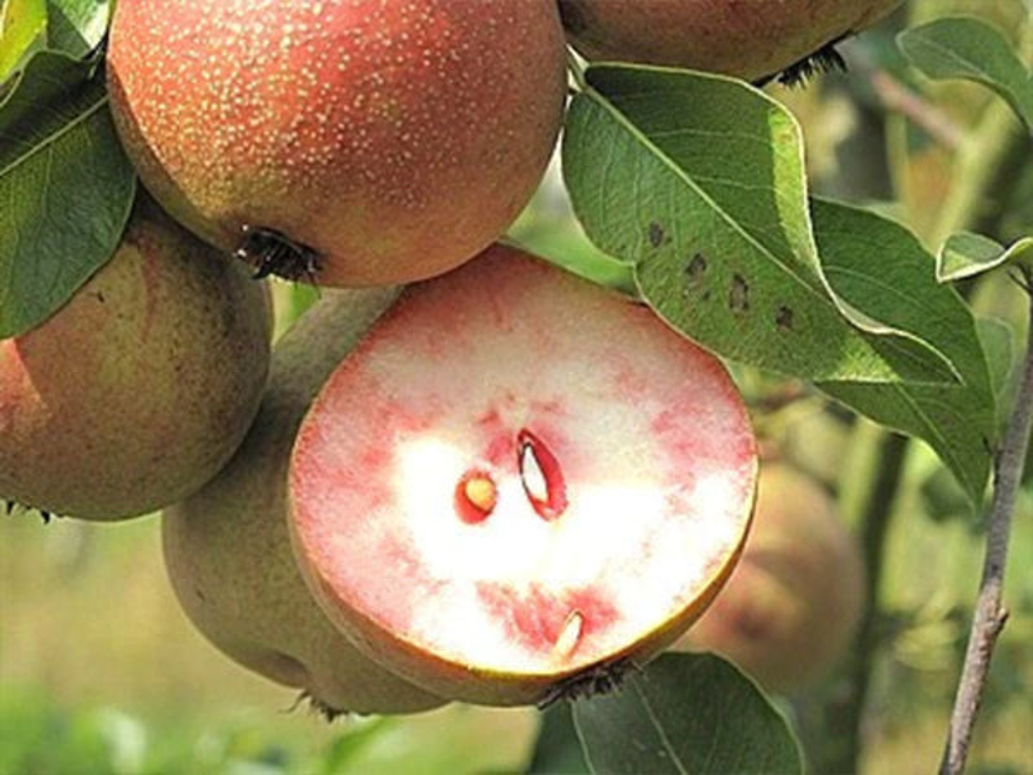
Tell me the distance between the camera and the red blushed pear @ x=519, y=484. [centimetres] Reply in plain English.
The depth of the red blushed pear @ x=519, y=484 is 45.8 cm.
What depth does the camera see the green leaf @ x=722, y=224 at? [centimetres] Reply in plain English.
From the lens, the green leaf @ x=722, y=224 is about 44.9 cm away.
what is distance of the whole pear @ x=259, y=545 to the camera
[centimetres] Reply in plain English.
The camera's distance to the whole pear @ x=259, y=545 comes out to 49.0 cm.
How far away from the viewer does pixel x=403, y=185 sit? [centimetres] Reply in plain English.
Relative to the camera, pixel x=403, y=185 sits at a depth of 42.9 cm.
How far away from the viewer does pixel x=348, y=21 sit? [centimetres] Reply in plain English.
The camera's distance to pixel x=348, y=21 comes out to 42.5 cm.
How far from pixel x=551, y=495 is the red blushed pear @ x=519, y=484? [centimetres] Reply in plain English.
The estimated distance from pixel x=551, y=495 to the red blushed pear @ x=519, y=484 is 0.5 cm.
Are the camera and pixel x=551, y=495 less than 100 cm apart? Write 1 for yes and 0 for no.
1
